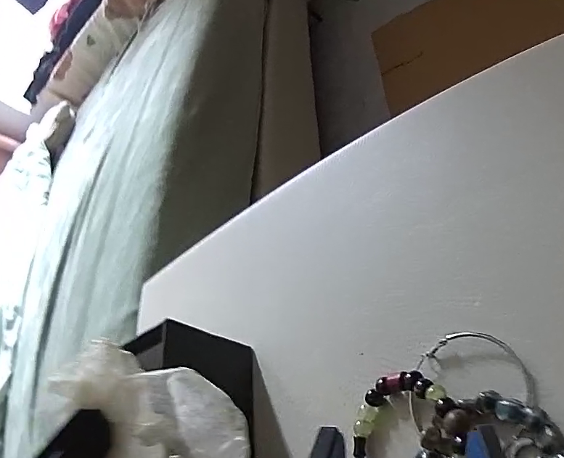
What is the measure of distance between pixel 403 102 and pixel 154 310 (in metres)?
0.79

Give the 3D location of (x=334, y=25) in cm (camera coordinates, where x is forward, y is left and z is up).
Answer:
(140.3, -13.2, 69.4)

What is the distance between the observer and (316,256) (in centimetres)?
24.2

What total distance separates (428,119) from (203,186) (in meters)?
0.38

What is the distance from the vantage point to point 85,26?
1.58m

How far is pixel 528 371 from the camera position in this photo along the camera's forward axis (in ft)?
0.44

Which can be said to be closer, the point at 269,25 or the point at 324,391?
the point at 324,391

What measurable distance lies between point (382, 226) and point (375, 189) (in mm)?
25

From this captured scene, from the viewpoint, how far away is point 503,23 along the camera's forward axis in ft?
2.82

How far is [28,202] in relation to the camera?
133.4cm

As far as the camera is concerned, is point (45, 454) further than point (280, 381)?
No

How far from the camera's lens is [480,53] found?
0.86 meters

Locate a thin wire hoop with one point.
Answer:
[480,366]

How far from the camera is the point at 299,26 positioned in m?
1.21

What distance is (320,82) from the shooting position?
1.26m

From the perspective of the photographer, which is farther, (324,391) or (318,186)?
(318,186)

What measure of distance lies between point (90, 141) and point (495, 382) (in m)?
1.14

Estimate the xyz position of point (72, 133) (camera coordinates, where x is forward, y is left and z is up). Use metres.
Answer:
(1.578, 0.824, 0.399)
